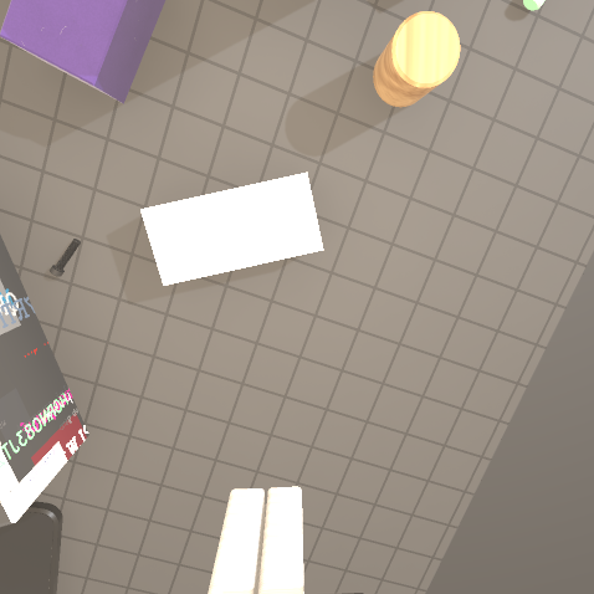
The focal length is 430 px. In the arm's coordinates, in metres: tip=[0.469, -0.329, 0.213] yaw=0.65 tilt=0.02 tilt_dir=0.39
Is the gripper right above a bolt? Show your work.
Bolt: at (65, 259)
Spot straight below the gripper: (276, 346)
Offset right in the image ≈ -0.106 m
Offset up in the image ≈ 0.053 m
Image right, in the arm's axes = (cos(yaw), sin(yaw)) = (cos(0.65), sin(0.65)) = (0.796, 0.605)
Image up, in the arm's axes = (-sin(yaw), cos(yaw)) = (-0.605, 0.796)
Move = offset right * image right + offset up * image up = -0.106 * (0.796, 0.605) + 0.053 * (-0.605, 0.796) = (-0.116, -0.022) m
Goal = tip + move = (0.469, -0.329) + (-0.116, -0.022) = (0.353, -0.351) m
Length of the move = sqrt((-0.116)^2 + (-0.022)^2) = 0.118 m
Lined up (within 0.02 m)? 0.118 >= 0.02, so no
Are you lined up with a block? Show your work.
Block: at (233, 229)
Spot straight below the gripper: (276, 346)
Offset right in the image ≈ -0.018 m
Offset up in the image ≈ 0.068 m
Image right, in the arm's axes = (cos(yaw), sin(yaw)) = (cos(0.65), sin(0.65)) = (0.796, 0.605)
Image up, in the arm's axes = (-sin(yaw), cos(yaw)) = (-0.605, 0.796)
Move = offset right * image right + offset up * image up = -0.018 * (0.796, 0.605) + 0.068 * (-0.605, 0.796) = (-0.055, 0.043) m
Goal = tip + move = (0.469, -0.329) + (-0.055, 0.043) = (0.414, -0.286) m
Length of the move = sqrt((-0.055)^2 + 0.043^2) = 0.070 m
Lined up (within 0.02 m)? 0.070 >= 0.02, so no
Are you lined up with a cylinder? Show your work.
Cylinder: at (416, 59)
Spot straight below the gripper: (276, 346)
Offset right in the image ≈ 0.064 m
Offset up in the image ≈ 0.136 m
Image right, in the arm's axes = (cos(yaw), sin(yaw)) = (cos(0.65), sin(0.65)) = (0.796, 0.605)
Image up, in the arm's axes = (-sin(yaw), cos(yaw)) = (-0.605, 0.796)
Move = offset right * image right + offset up * image up = 0.064 * (0.796, 0.605) + 0.136 * (-0.605, 0.796) = (-0.031, 0.147) m
Goal = tip + move = (0.469, -0.329) + (-0.031, 0.147) = (0.438, -0.182) m
Length of the move = sqrt((-0.031)^2 + 0.147^2) = 0.150 m
Lined up (within 0.02 m)? 0.150 >= 0.02, so no
